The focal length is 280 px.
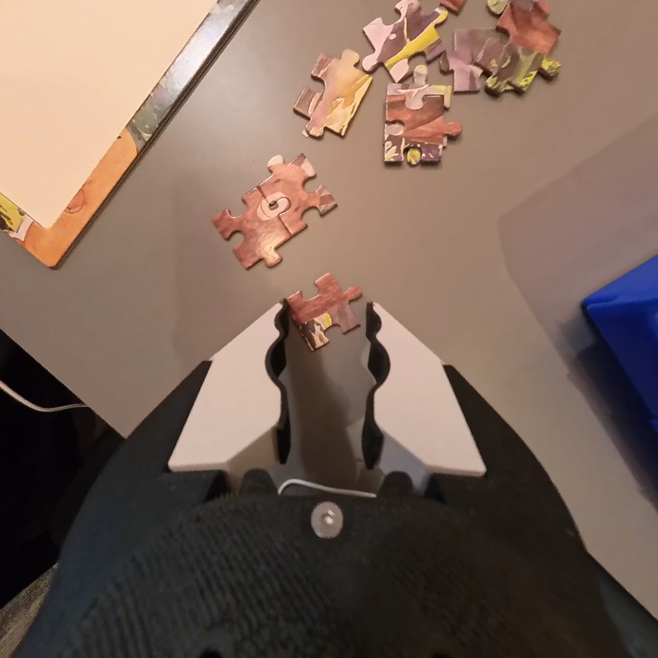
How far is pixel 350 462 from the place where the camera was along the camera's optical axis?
6.35 inches

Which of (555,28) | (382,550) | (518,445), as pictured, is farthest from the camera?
(555,28)

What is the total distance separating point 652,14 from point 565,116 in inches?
2.55

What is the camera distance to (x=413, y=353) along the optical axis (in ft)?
0.318

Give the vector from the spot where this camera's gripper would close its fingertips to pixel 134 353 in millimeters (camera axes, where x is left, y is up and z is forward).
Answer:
(113, -29, 8)

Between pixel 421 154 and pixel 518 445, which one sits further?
pixel 421 154

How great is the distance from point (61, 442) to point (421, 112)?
1.140 ft

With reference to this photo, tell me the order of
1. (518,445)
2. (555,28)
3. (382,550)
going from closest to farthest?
(382,550), (518,445), (555,28)

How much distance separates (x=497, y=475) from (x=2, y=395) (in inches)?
11.35

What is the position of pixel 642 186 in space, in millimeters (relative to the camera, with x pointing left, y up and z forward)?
(-168, 76, 148)

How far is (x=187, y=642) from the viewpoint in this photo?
1.47 inches

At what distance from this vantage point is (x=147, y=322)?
16.0 cm

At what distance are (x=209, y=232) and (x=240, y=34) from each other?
10.8cm

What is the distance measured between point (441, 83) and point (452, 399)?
171mm

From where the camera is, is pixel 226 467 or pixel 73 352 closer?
pixel 226 467

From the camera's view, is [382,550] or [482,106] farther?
[482,106]

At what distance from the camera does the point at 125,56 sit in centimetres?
15.2

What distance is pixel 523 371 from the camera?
156mm

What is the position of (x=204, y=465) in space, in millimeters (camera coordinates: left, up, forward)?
(28, -31, 62)

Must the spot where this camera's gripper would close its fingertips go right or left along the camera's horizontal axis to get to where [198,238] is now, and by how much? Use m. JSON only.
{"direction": "left", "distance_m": 0.074}

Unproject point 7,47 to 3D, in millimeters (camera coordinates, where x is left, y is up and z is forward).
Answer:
(178, 156, 153)

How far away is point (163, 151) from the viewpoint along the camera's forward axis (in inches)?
6.10

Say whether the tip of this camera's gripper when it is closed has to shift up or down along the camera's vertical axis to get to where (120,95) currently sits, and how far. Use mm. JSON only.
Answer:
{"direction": "up", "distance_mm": 115}

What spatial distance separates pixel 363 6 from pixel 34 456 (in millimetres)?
371

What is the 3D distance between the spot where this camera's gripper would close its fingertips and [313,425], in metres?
0.071

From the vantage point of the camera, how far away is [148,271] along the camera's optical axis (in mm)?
158

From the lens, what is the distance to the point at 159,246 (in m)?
0.157
